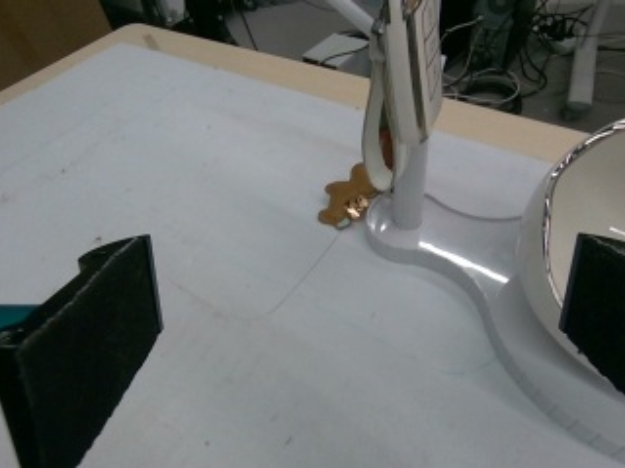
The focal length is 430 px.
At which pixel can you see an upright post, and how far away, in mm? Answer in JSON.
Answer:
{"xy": [411, 190], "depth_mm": 269}

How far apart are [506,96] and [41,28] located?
178.3 centimetres

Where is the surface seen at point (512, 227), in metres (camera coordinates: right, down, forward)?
(0.134, -0.005, 0.282)

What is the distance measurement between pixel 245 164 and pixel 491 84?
1.379 meters

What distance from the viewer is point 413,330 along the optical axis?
257 mm

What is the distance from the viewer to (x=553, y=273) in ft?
0.609

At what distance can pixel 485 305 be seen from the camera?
0.818ft

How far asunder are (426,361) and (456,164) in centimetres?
17.4

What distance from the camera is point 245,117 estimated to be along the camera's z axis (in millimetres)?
429

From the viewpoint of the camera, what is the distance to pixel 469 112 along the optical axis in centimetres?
42.3

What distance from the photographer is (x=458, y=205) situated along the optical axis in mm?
316

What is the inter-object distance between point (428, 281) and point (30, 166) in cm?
39.6

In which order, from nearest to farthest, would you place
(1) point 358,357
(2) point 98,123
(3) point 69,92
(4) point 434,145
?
(1) point 358,357 < (4) point 434,145 < (2) point 98,123 < (3) point 69,92

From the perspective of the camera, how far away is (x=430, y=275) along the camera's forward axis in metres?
0.281

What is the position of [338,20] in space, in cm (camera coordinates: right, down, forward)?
(12.9, -104.9, 207.3)

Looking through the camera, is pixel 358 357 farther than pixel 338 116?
No

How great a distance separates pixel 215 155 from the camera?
39.5cm

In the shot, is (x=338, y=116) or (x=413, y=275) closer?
(x=413, y=275)
